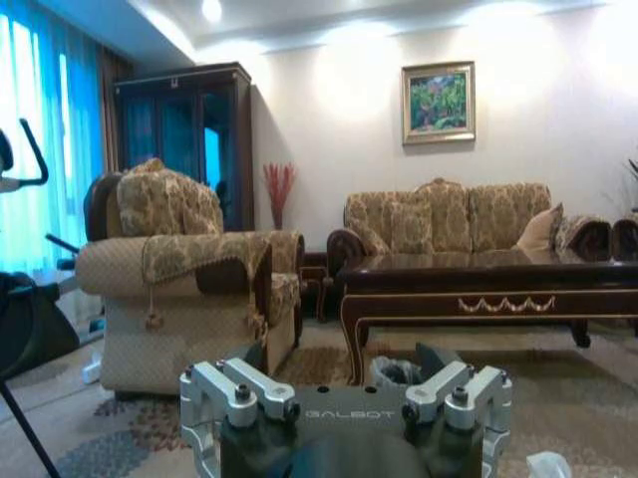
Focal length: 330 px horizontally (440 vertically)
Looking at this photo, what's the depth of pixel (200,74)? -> Its depth is about 3544 mm.
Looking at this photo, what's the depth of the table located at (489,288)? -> Its depth is about 1626 mm.
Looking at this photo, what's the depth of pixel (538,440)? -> Its depth is about 1296 mm.
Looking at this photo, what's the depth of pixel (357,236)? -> Its depth is about 2893 mm.
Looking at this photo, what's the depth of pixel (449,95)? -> Its depth is about 3559 mm.
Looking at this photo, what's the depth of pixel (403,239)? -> Its depth is about 3178 mm.
